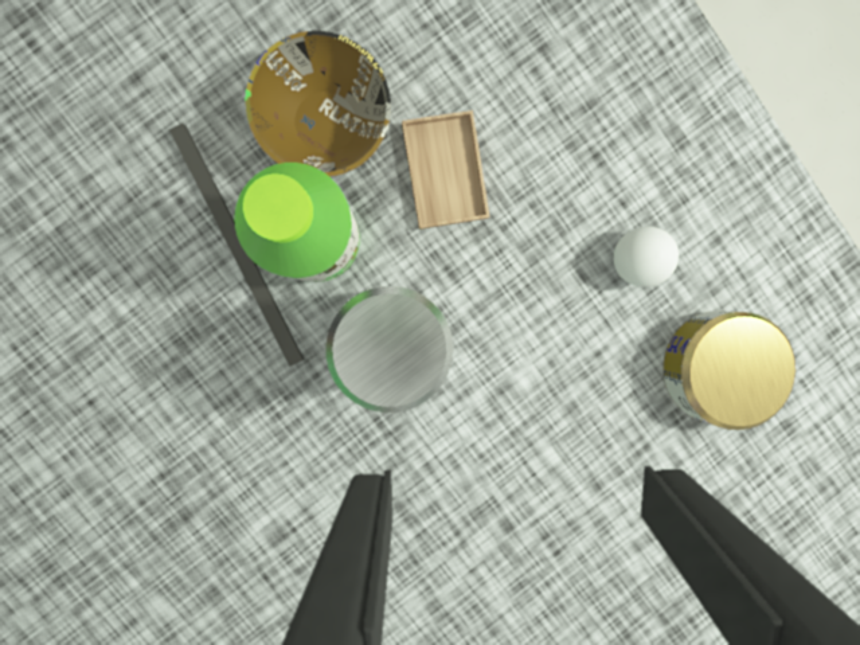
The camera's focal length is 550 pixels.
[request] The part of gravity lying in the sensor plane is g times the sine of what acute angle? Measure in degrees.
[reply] 5 degrees
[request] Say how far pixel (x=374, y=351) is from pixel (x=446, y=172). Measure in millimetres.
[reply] 175mm
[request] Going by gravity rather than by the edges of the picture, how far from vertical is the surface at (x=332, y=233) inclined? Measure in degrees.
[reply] 32 degrees
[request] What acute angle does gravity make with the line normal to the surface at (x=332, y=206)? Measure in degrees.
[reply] 58 degrees
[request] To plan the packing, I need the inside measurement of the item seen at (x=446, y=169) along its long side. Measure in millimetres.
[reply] 72mm
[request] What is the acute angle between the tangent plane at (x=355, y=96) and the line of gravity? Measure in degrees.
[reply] 42 degrees
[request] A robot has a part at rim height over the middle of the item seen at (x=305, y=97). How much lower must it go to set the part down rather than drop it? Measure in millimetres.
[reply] 37mm
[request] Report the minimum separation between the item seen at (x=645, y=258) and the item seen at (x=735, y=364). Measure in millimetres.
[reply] 41mm
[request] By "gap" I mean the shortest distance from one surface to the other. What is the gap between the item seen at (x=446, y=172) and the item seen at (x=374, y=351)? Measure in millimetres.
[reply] 46mm
